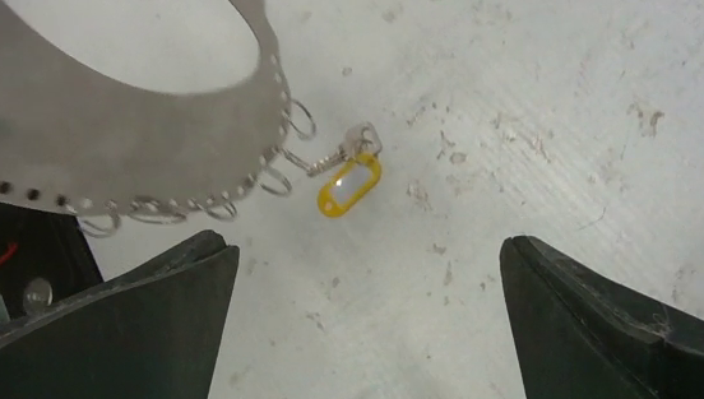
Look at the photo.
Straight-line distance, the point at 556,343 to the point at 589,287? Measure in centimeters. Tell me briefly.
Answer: The Euclidean distance from the point at 556,343 to the point at 589,287 measures 1.3 centimeters.
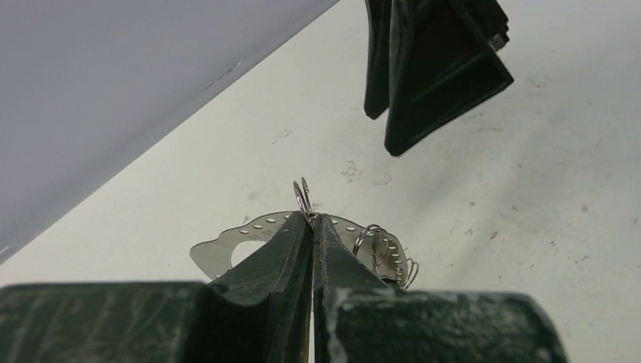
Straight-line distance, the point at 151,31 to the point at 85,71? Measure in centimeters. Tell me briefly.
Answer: The Euclidean distance from the point at 151,31 to the point at 85,71 measures 12.4 centimeters.
